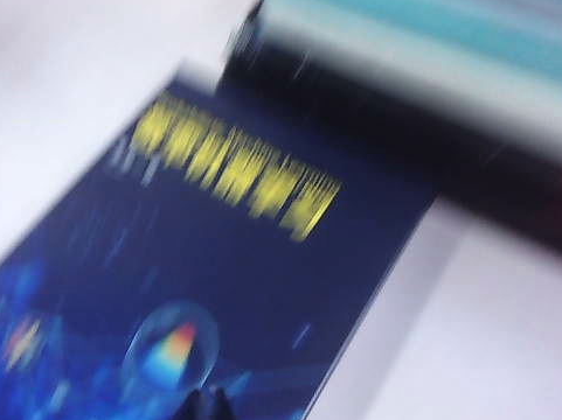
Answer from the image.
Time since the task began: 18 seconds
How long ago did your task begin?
18 seconds ago
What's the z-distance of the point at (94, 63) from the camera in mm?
Roughly 406 millimeters
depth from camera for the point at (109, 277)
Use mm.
Roughly 303 millimeters
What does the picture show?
It is a blurry close-up of a dark blue printed item with yellow lettering, lying on a pale surface beside a black and teal object.
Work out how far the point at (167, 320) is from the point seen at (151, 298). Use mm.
Roughly 16 millimeters
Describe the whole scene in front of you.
A dark blue item with smeared yellow lettering and a bright, colourful design lies at an angle on a whitish surface. A black object with a pale and teal upper part covers one end of it. The view is blurred, so the lettering can't be read.
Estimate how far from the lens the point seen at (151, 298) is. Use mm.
Roughly 296 millimeters
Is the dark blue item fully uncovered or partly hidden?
It is partly hidden by the black and teal object.
